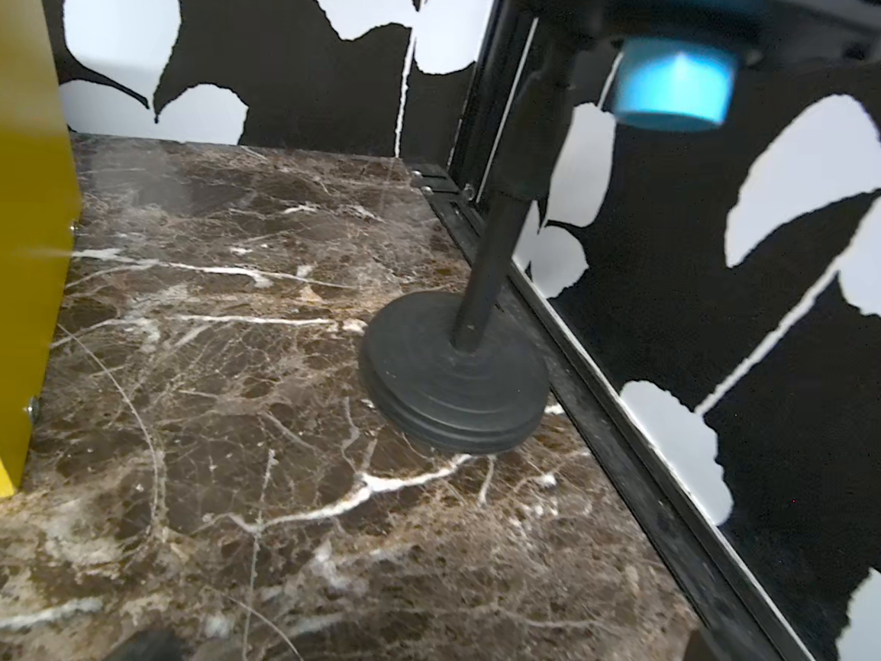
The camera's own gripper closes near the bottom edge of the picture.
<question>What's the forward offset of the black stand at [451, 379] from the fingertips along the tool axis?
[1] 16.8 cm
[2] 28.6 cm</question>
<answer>1</answer>
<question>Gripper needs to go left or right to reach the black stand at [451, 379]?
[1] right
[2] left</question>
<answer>1</answer>
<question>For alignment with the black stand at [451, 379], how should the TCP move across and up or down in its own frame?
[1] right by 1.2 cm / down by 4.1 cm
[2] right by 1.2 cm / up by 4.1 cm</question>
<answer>1</answer>
